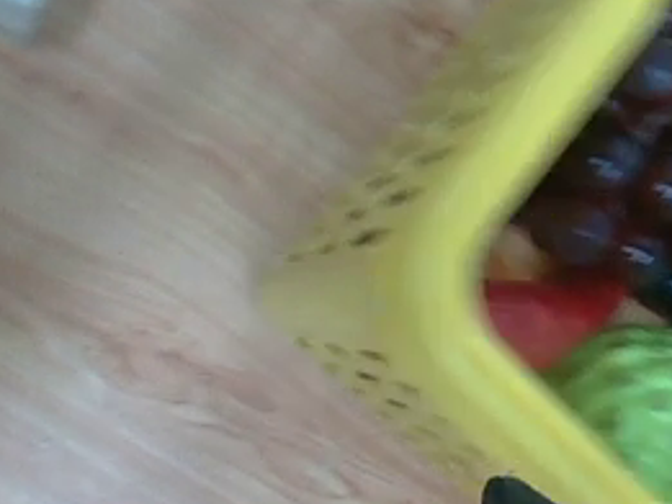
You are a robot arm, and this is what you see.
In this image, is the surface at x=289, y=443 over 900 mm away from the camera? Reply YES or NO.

NO

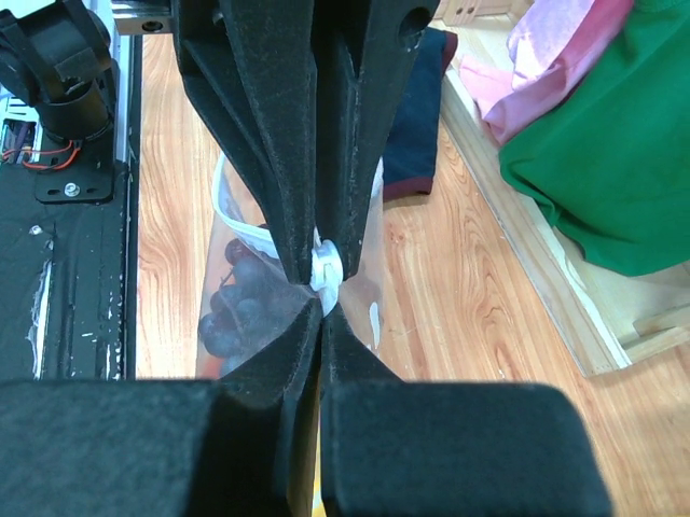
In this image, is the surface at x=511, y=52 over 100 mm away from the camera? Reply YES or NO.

YES

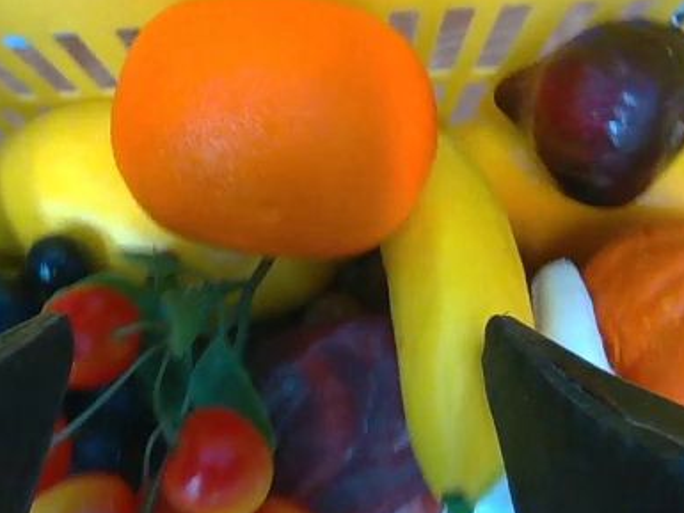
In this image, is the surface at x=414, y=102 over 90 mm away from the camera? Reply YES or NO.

YES

